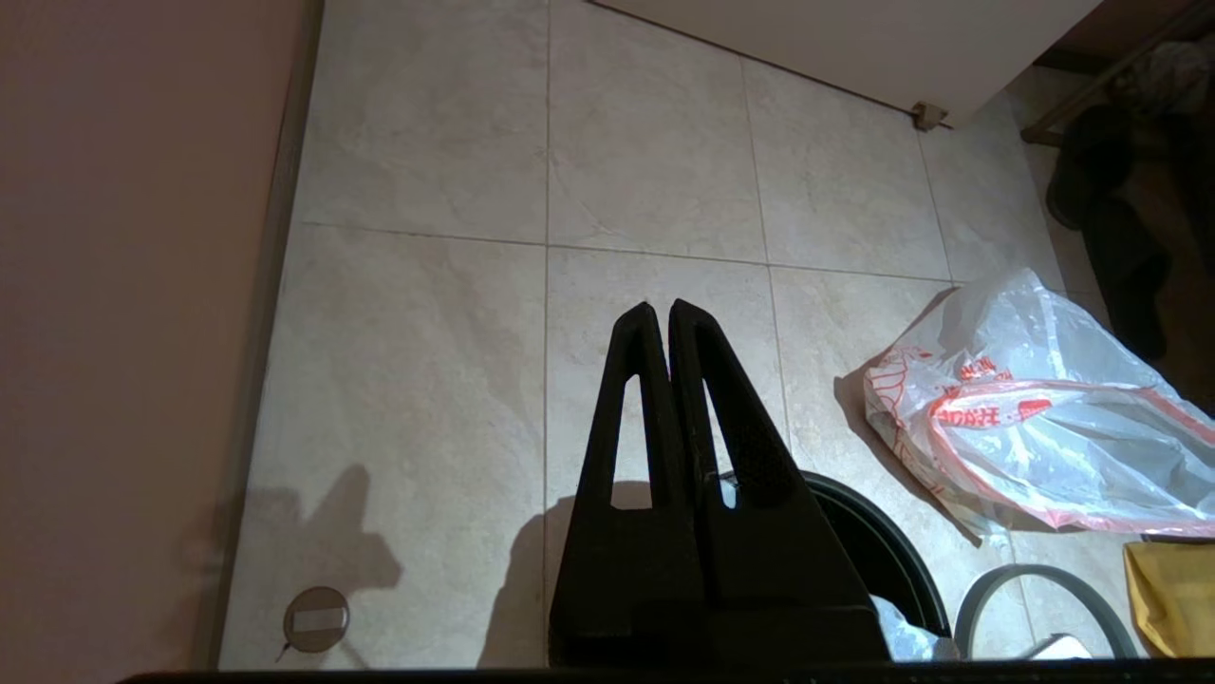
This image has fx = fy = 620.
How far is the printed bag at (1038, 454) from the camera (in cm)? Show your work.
Physical span ~ 27.7 cm
Endpoints: (972, 534), (1128, 349)
Span in pixels = sqrt((1128 - 972)**2 + (534 - 349)**2) = 242 px
Distance = focal length * physical span / span in pixels = 620 * 27.7 / 242 = 71.0 cm
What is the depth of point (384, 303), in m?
0.727
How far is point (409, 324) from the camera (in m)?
0.726
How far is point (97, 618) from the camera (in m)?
0.405
